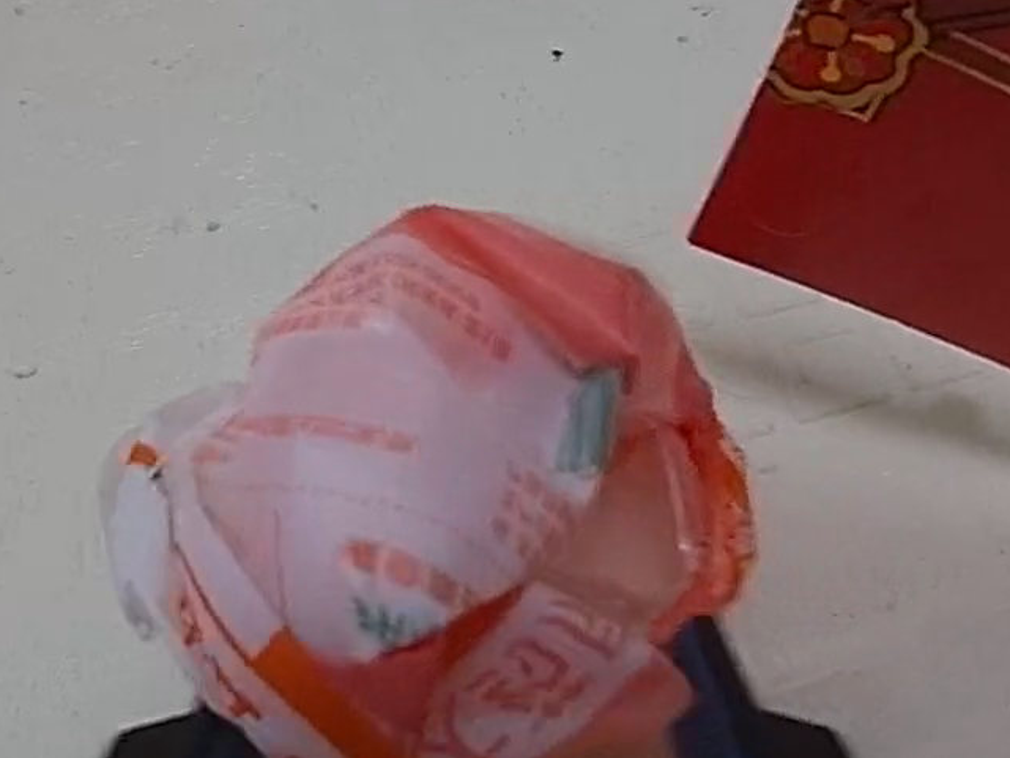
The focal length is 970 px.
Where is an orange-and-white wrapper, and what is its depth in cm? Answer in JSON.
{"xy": [432, 550], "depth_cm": 9.0}
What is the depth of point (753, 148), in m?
0.12
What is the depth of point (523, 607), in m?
0.10
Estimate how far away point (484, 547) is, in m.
0.09
